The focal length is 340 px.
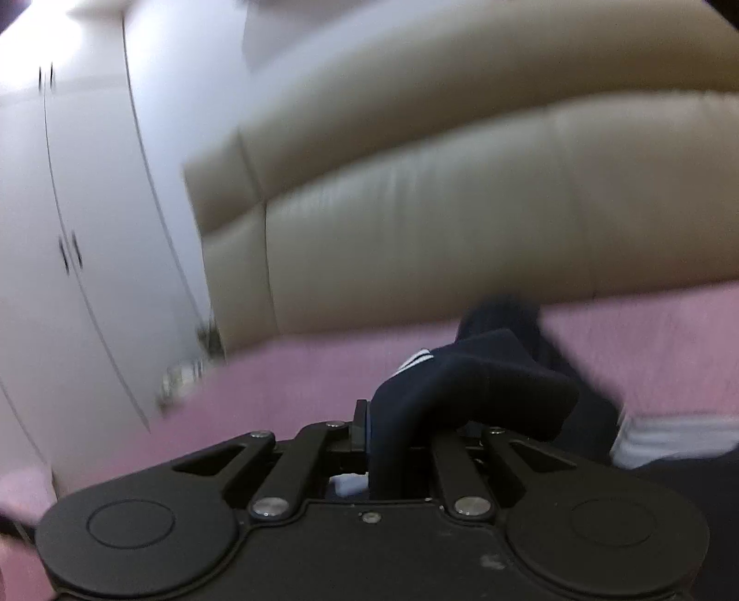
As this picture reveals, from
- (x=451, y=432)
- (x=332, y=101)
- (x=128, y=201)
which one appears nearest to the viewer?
(x=451, y=432)

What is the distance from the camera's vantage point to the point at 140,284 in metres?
1.184

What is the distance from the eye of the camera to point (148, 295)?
3.978 feet

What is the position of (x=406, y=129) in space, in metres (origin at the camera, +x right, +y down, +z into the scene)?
(0.056, -0.368, 0.581)

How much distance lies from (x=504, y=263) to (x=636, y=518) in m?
0.552

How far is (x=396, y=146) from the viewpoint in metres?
0.606

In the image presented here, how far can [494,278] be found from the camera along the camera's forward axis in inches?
22.36

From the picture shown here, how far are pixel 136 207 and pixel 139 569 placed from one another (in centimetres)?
160.8

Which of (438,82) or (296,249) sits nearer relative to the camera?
(438,82)

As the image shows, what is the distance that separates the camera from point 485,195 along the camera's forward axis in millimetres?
530

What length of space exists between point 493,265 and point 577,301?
160 mm

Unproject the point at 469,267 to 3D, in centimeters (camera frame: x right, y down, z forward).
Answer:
(16.4, -9.6, 58.5)

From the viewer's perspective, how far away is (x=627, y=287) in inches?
17.64

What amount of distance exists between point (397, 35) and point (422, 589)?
72.5 centimetres

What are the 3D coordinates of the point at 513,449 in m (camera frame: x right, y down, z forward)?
(0.034, 0.032, 0.076)

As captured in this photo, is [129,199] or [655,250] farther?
[129,199]

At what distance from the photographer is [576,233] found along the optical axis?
0.470 m

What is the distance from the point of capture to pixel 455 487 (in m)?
0.062

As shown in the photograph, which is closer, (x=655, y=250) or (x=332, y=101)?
(x=655, y=250)

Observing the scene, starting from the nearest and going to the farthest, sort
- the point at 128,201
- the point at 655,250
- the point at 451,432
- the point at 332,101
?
1. the point at 451,432
2. the point at 655,250
3. the point at 332,101
4. the point at 128,201

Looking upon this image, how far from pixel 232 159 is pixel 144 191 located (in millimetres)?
828

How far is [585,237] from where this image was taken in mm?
464

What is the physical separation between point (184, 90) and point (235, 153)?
0.621 metres
